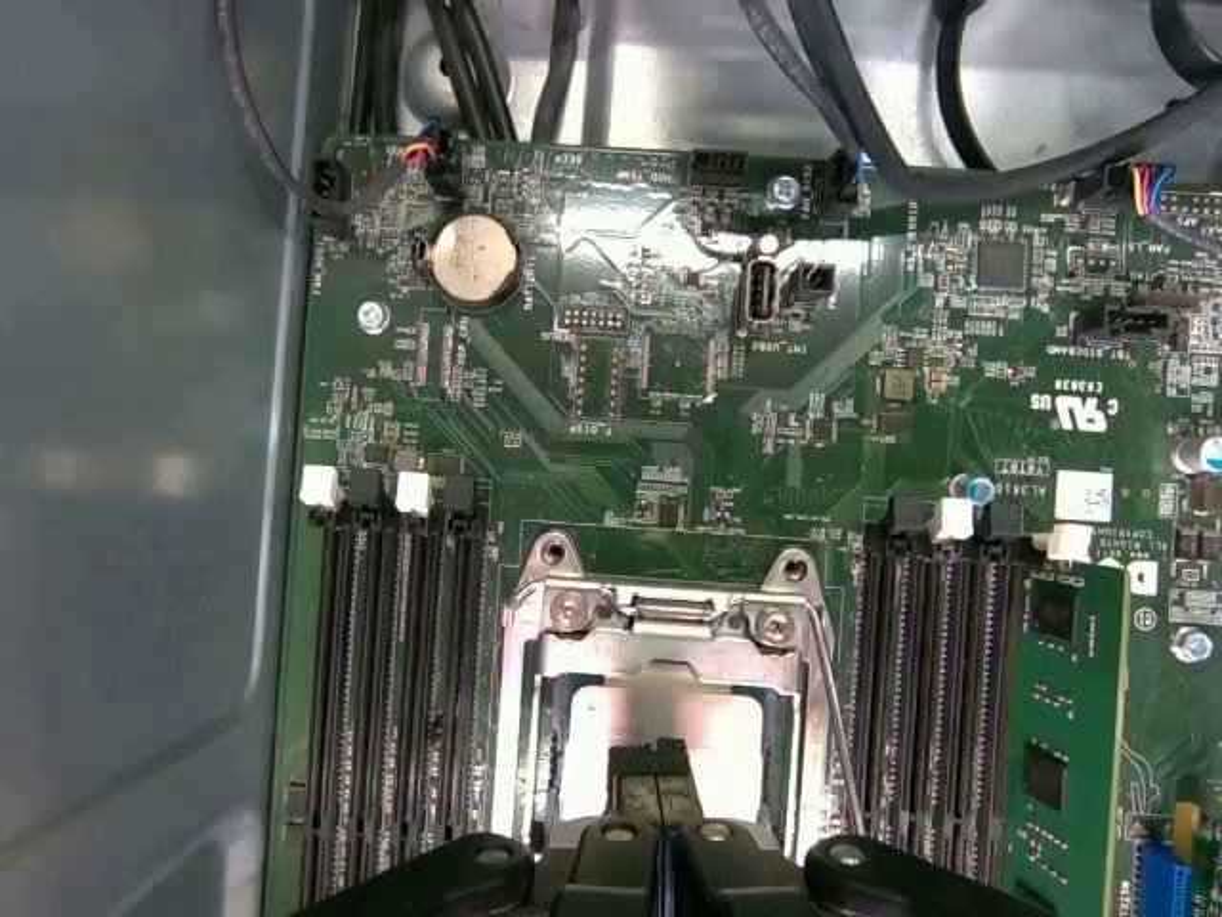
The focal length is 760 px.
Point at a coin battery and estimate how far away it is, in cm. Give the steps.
Location: (472, 258)
Edge pixels: (444, 225), (505, 294)
Size in pixels = √((505 - 444)² + (294 - 225)²) = 92 px
Actual size ≈ 2.1 cm
Depth = focal length × actual size / size in pixels = 760 × 2.1 / 92 = 17.3 cm
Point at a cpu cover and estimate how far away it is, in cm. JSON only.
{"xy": [638, 614], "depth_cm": 17.0}
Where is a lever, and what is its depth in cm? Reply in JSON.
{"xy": [831, 709], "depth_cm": 17.2}
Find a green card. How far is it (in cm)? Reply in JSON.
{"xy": [1062, 736], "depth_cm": 15.3}
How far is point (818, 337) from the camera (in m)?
0.177
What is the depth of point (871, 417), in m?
0.176
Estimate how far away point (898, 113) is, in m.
0.191
